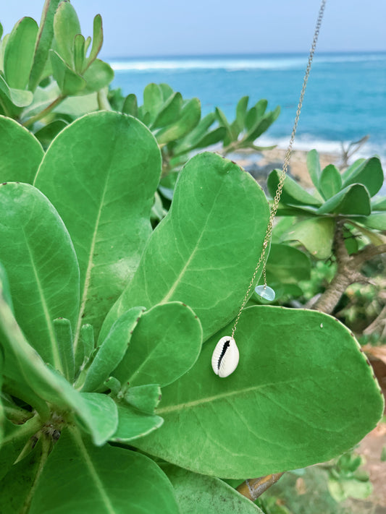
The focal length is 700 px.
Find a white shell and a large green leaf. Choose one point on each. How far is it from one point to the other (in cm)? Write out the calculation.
White shell: pixel (225, 357), depth ≈ 31.2 cm
Large green leaf: pixel (270, 399), depth ≈ 30.9 cm
Difference across the image ≈ 2.7 cm
Depth difference = 31.2 - 30.9 = 0.3 cm
Distance = sqrt(difference across the image^2 + depth difference^2) = sqrt(2.7^2 + 0.3^2) = 2.7 cm
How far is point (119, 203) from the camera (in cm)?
34.8
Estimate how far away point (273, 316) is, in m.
0.32
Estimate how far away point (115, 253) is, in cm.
35.5
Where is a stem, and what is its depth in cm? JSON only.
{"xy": [258, 486], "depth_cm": 34.8}
